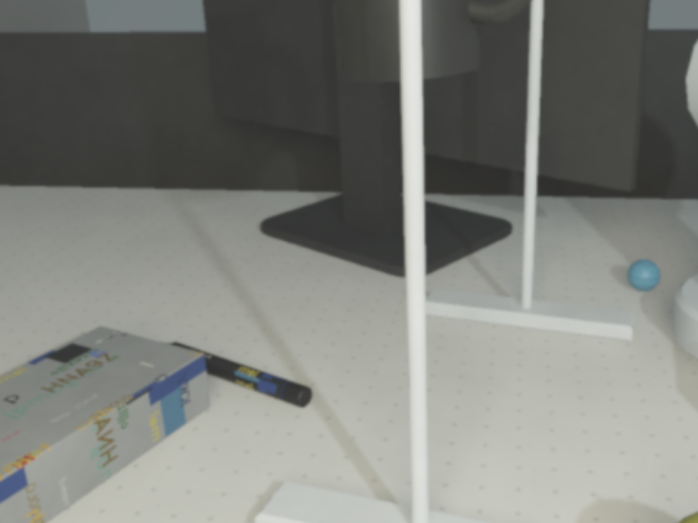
1. what is distance of the spot at pixel (529, 494) to the camera
Measure in m. Digits only.
0.412
2. how far is it the spot at pixel (128, 375) to the monitor at (462, 112)
Measure in m. Digits only.
0.369
3. closer to camera: the marker at (254, 379) or the ball at (643, 276)?
marker
4. checking depth order, the spot at pixel (193, 56) or the spot at pixel (128, 375) nearer the camera?
spot at pixel (128, 375)
5. What's the additional depth of the monitor at (462, 112) compared with the spot at pixel (483, 462), in m? Digits only.
0.251
6. In this picture, how far from the camera is the spot at pixel (673, 83), in m? Digits only.
0.899
7. distance camera the spot at pixel (72, 156)
Measure in m. Digits only.
1.094
8. Give me the range from the camera to the spot at pixel (61, 369). Measure in m. Digits only.
0.490
